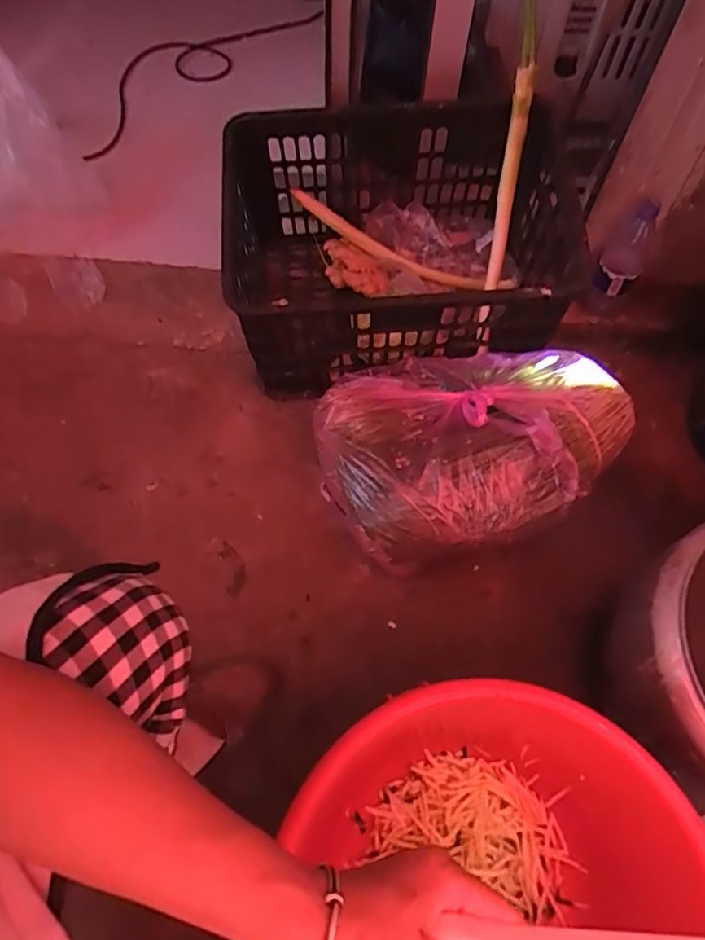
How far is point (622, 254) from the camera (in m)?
0.902
